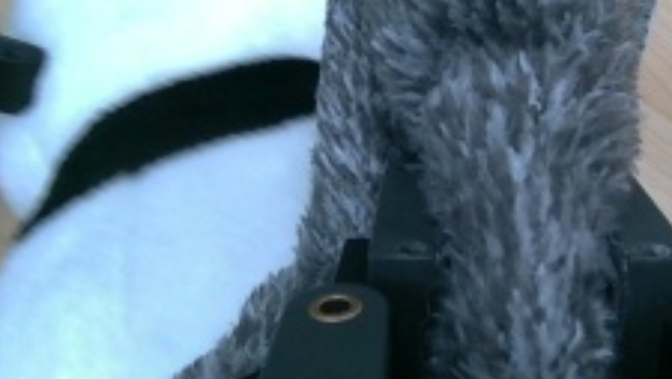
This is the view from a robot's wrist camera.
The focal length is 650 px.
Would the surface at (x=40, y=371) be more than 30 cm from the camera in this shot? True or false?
false

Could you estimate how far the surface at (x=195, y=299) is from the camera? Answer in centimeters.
Depth: 14.4 cm.

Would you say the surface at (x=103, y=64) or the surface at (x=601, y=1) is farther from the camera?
The surface at (x=103, y=64) is farther.

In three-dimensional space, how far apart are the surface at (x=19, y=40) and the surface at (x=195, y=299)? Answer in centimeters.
Roughly 10.7 cm in a straight line.

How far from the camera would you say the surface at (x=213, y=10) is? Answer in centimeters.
The depth is 18.6 cm.

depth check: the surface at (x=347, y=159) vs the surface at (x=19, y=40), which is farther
It would be the surface at (x=19, y=40).

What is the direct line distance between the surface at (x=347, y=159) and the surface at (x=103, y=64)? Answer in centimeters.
Close to 11.4 cm.

